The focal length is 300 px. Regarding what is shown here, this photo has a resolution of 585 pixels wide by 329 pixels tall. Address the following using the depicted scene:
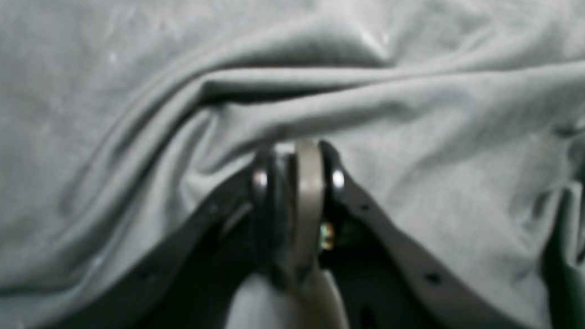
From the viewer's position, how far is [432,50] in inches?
5.27

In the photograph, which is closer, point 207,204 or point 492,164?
point 207,204

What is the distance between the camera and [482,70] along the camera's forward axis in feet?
0.442

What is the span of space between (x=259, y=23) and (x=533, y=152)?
138mm

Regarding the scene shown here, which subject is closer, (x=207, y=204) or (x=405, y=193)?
(x=207, y=204)

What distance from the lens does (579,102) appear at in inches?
5.71

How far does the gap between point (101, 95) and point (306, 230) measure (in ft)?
0.266

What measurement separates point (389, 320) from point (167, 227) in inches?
2.89

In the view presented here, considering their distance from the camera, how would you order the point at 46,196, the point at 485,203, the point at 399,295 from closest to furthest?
the point at 399,295 < the point at 46,196 < the point at 485,203

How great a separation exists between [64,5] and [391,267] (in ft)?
0.416

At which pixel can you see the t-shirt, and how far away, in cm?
(93, 87), 10.1 cm

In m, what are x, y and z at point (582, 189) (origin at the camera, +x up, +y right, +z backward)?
(-0.012, 0.142, -0.147)

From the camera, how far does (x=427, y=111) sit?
0.415 ft

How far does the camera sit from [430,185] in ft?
0.426

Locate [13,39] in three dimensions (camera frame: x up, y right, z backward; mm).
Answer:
(40, -89, -97)

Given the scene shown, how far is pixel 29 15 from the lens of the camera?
0.321 feet

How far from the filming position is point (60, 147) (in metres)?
0.096

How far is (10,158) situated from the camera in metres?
0.093
